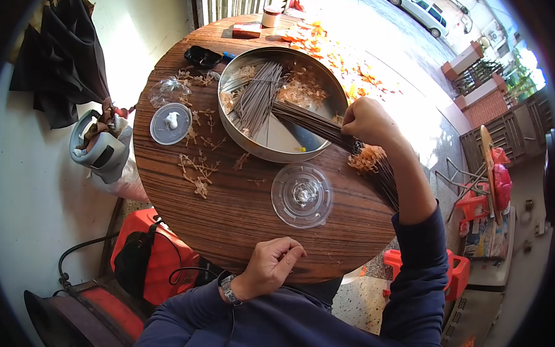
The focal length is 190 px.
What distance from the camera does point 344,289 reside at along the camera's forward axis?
1.037 metres

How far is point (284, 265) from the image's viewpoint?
0.908 ft

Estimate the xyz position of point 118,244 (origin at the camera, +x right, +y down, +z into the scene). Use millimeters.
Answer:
(-567, 250, 459)

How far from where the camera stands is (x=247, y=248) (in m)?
0.351

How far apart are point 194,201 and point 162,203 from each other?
0.231 feet

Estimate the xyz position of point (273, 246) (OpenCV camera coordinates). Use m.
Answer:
(-0.005, 0.119, 0.293)

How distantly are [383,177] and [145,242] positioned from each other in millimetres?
728

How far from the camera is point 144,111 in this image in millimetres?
352

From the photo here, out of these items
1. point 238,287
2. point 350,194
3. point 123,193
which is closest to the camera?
point 238,287

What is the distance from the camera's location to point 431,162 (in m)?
1.459

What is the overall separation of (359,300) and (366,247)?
3.345 ft

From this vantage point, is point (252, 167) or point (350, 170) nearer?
point (252, 167)

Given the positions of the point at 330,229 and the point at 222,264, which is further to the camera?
the point at 330,229

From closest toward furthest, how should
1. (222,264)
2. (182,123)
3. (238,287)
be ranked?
(238,287), (222,264), (182,123)

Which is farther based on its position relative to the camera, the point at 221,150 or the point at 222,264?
the point at 221,150

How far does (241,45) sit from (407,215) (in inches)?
23.06

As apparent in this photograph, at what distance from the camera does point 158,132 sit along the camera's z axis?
0.351 m

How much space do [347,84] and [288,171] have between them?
33.8 centimetres

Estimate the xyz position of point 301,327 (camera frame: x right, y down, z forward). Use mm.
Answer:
(46, 271, 251)

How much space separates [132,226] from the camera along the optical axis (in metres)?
0.495

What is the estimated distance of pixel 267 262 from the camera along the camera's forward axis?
278mm

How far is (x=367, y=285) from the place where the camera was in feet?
3.489

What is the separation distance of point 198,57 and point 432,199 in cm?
60.8
